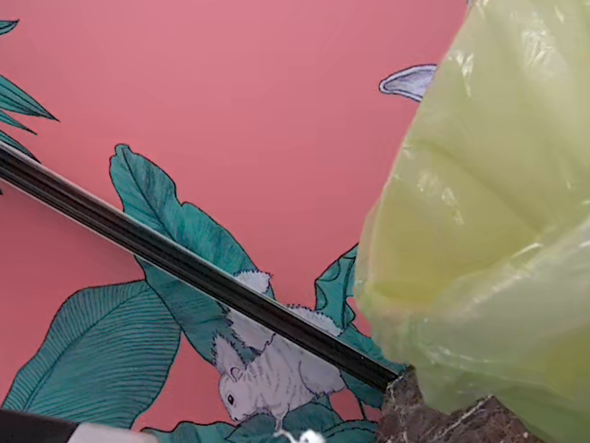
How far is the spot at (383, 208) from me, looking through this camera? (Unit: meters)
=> 0.338m
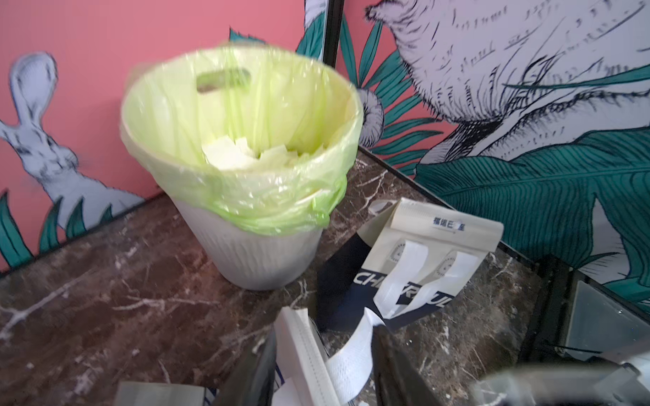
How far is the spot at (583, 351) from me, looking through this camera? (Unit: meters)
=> 0.441m
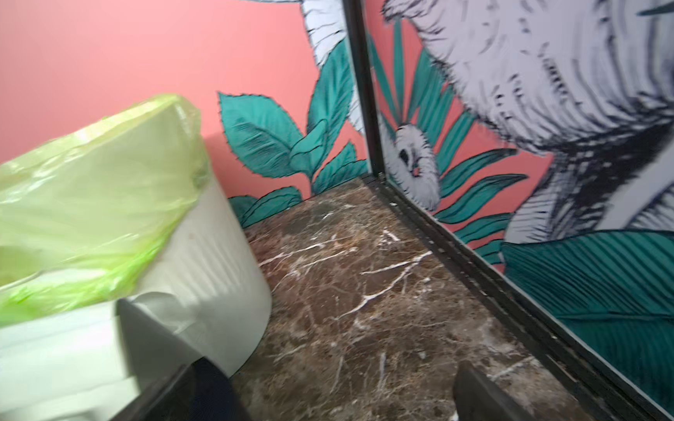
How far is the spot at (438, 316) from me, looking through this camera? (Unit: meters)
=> 0.335m
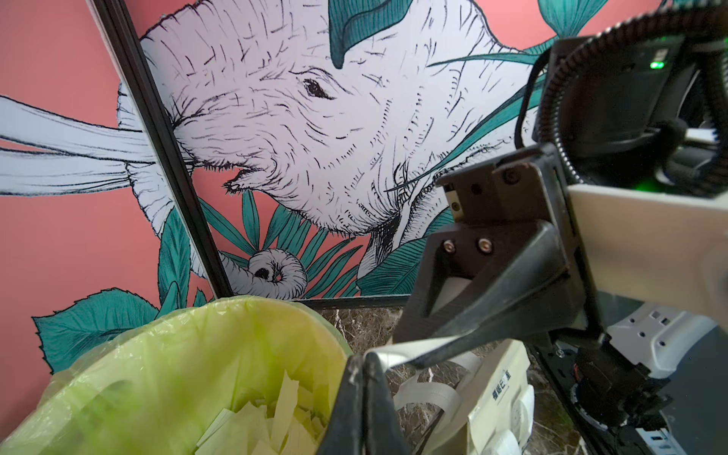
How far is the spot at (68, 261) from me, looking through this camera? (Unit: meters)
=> 0.362m
